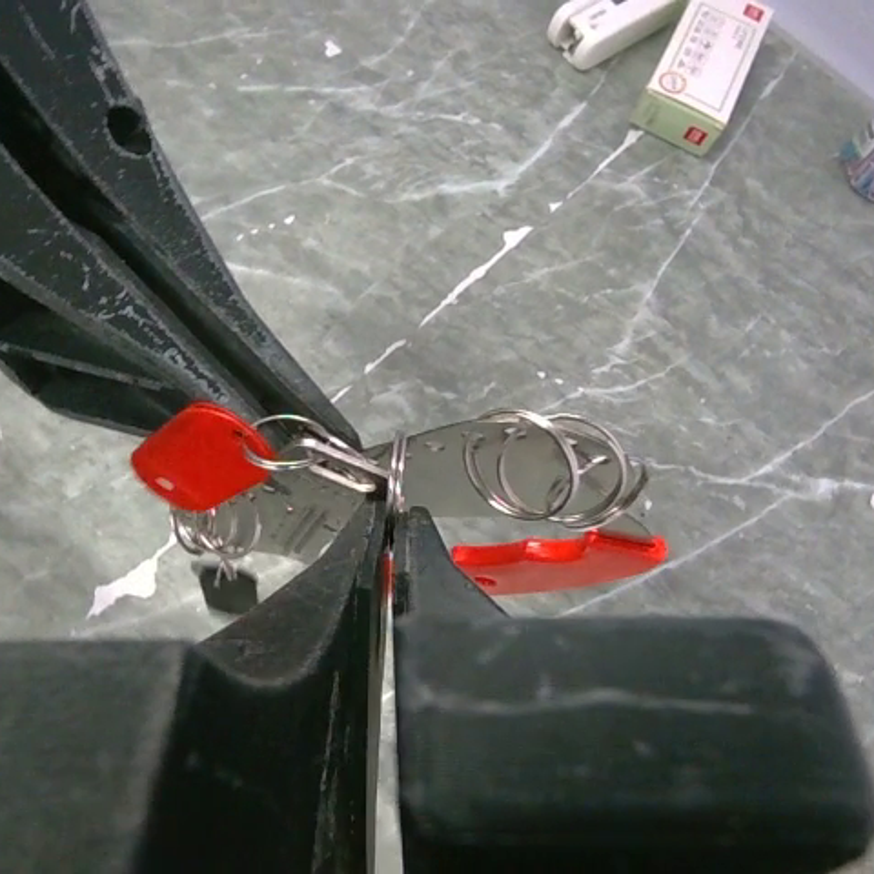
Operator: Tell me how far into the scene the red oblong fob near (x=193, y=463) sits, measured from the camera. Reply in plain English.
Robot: By my estimate, the red oblong fob near (x=193, y=463) is 0.153 metres from the camera.
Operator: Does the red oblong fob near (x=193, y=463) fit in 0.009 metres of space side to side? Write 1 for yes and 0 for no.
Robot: 0
